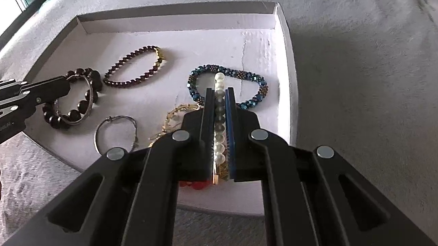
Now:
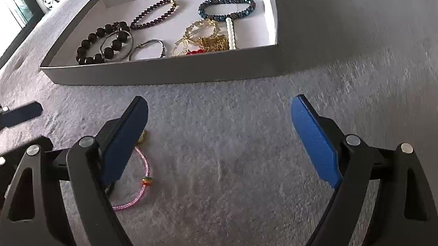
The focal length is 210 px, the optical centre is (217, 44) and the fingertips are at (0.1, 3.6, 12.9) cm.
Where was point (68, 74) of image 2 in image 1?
[34, 128]
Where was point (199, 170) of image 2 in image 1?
out of view
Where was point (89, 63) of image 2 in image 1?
[54, 126]
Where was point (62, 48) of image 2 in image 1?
[37, 79]
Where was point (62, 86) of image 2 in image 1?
[29, 138]
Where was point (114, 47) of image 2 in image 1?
[82, 109]
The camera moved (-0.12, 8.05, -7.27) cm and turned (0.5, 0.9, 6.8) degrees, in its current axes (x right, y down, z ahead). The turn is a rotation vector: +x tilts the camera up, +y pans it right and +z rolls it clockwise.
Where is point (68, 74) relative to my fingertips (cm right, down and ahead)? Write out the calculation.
In image 1: (34, 128)
Lens distortion: too large to triangulate
Depth by eye ≈ 19.6 cm
Right of the camera ≈ -17.3 cm
Down from the camera ≈ 3.5 cm
Offset = (right, down, depth) - fingertips = (-17.3, 3.5, 19.6) - (0.1, 3.6, 12.9) = (-17.4, -0.1, 6.7) cm
Between the fingers? no
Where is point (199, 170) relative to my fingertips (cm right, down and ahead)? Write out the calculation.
In image 1: out of view, so can't triangulate
Depth by eye ≈ 12.4 cm
Right of the camera ≈ -1.2 cm
Down from the camera ≈ 8.6 cm
Offset = (right, down, depth) - fingertips = (-1.2, 8.6, 12.4) - (0.1, 3.6, 12.9) = (-1.3, 5.0, -0.5) cm
Between the fingers? no
